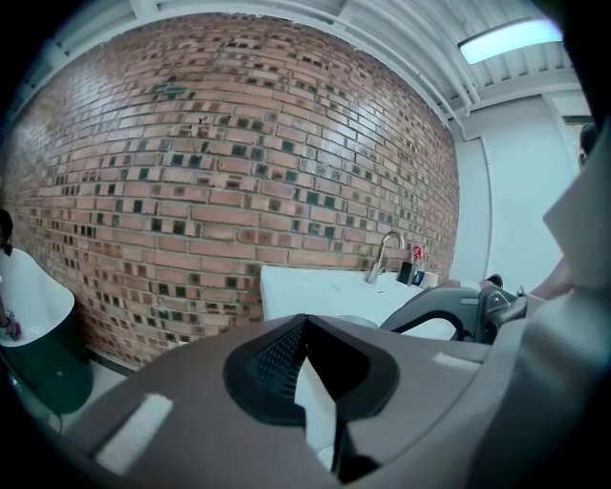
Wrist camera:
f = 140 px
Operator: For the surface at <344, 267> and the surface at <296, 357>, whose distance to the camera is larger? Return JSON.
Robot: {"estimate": "surface at <344, 267>"}
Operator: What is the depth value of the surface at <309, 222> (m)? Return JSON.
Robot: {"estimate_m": 0.563}
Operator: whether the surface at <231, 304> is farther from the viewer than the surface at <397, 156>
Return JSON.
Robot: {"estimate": false}
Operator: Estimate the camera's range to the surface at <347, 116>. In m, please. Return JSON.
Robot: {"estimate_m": 0.556}
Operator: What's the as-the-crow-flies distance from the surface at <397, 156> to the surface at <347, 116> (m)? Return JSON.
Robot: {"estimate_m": 0.378}
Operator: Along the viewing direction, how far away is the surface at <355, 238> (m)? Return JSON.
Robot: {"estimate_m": 0.648}
